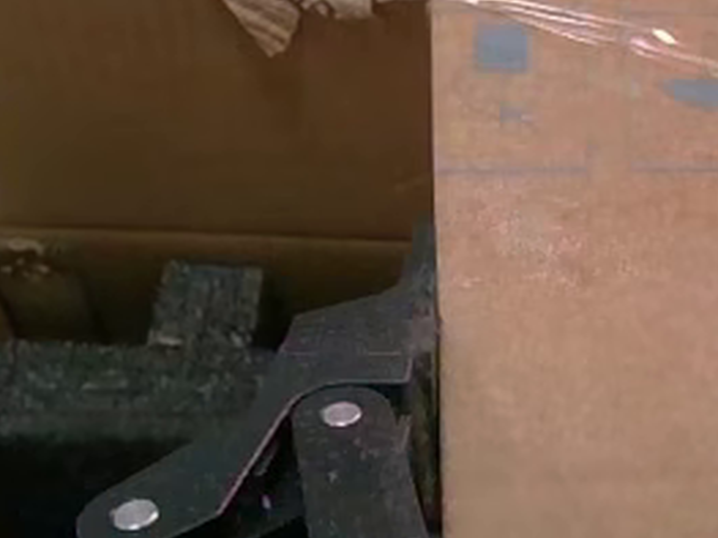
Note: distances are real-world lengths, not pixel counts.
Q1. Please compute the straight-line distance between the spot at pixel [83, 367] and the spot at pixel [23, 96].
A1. 106 millimeters

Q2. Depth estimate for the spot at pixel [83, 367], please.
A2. 483 millimeters

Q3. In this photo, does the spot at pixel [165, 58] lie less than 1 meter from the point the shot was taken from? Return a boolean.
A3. true

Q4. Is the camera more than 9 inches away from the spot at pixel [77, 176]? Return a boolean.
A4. true

